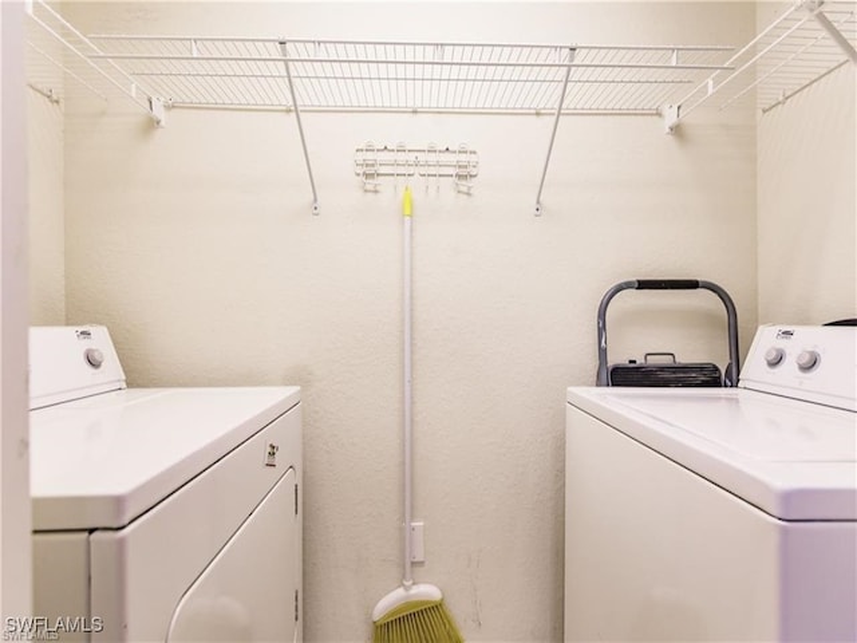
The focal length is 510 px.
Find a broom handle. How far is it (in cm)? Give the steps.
Position in the image: (407, 394)
Edge pixels: (407, 196), (407, 587)
Apparent size = 587 - 196 = 391 px
True size: about 96.7 cm
Depth = focal length * true size / apparent size = 510 * 96.7 / 391 = 126.1 cm
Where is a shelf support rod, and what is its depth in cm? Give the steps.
Position in the image: (299, 125)
Edge pixels: (281, 40), (318, 213)
Apparent size = sqrt((318 - 281)^2 + (213 - 40)^2) = 177 px
True size: about 41.1 cm
Depth = focal length * true size / apparent size = 510 * 41.1 / 177 = 118.4 cm
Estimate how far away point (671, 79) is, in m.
1.301
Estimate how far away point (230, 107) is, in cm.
127.9
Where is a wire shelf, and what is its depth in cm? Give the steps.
Position in the image: (409, 73)
Edge pixels: (98, 56), (719, 67)
Apparent size = sqrt((719 - 98)^2 + (67 - 56)^2) = 621 px
True size: about 156.2 cm
Depth = focal length * true size / apparent size = 510 * 156.2 / 621 = 128.3 cm
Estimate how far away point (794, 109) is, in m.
1.213
